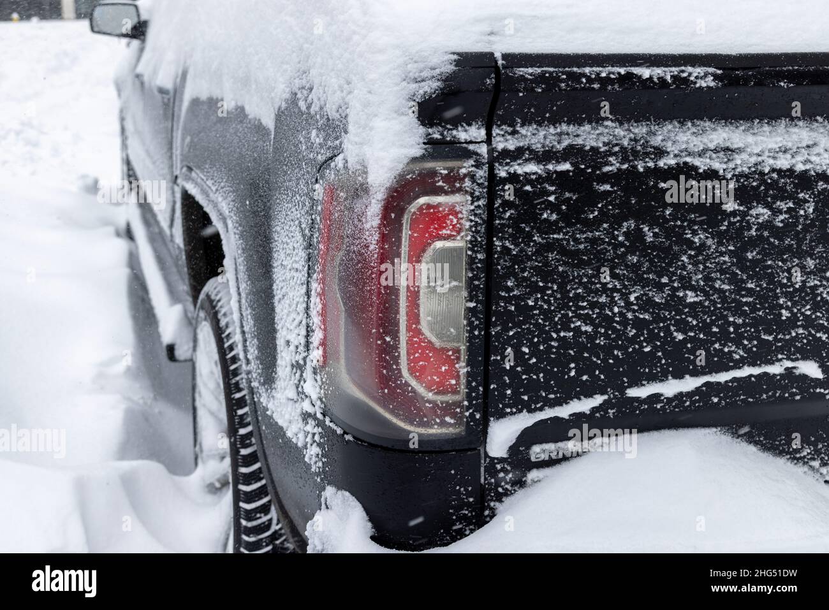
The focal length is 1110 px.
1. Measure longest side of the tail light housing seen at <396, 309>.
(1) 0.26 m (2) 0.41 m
(2) 0.41 m
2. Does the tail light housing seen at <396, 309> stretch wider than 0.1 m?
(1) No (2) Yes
(2) Yes
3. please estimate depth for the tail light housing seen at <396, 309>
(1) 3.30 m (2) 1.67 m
(2) 1.67 m
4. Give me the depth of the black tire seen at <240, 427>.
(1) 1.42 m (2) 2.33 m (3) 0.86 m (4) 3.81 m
(2) 2.33 m
